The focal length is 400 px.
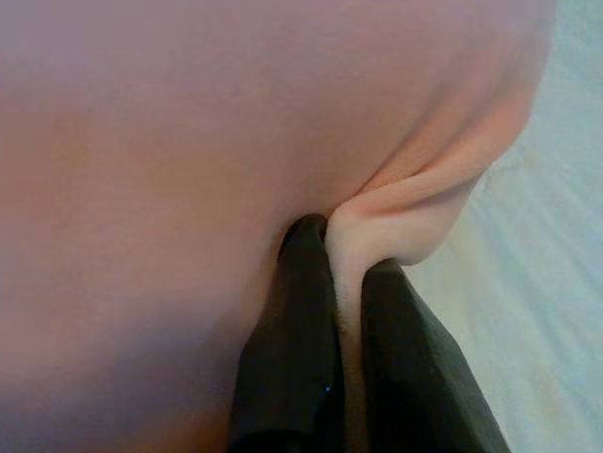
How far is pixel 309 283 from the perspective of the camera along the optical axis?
68 millimetres

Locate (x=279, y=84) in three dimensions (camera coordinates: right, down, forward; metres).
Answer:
(-0.004, -0.027, 0.076)

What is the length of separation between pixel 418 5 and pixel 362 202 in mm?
42

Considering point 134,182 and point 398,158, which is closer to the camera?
point 134,182

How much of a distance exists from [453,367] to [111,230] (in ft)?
0.20

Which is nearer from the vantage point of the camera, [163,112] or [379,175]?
[163,112]

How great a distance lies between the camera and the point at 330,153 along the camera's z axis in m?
0.09

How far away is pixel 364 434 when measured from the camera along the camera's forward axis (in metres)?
0.07

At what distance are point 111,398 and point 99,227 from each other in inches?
1.23

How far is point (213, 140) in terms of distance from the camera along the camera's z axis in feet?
0.25

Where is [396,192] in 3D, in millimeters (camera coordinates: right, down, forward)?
(22, -8, 92)

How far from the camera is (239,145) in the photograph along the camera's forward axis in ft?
0.26

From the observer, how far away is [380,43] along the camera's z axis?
7.9cm

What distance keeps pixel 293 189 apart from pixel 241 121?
0.061 ft

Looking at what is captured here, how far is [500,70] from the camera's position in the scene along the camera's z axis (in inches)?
3.70

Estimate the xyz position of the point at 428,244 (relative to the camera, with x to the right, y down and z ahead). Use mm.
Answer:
(32, 5, 101)

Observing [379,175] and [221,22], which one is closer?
[221,22]

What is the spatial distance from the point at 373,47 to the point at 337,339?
0.06m

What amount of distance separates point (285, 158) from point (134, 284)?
38 mm

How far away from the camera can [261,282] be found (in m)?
0.08

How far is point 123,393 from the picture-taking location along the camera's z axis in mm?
73
